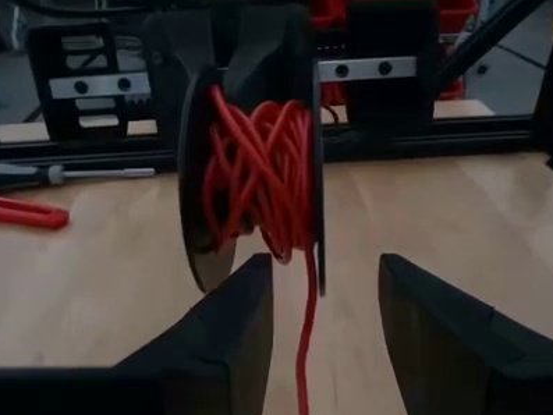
How far back from the lens is point (489, 231)?
The camera's distance to point (489, 231) comes out to 40.3 cm.
From this vantage point, how far off is point (399, 57)?
The depth of point (399, 57) is 20.9 cm.
What's the depth to point (446, 276)?
Relative to the camera, point (446, 276) sits at a depth of 35.8 cm.
Could you estimate how far point (312, 385) is from the camera?
Point (312, 385) lies at roughly 28.0 cm from the camera.
Which is the more distant of point (174, 21) and point (229, 94)?
In this photo, of point (174, 21) and point (229, 94), the more distant one is point (174, 21).
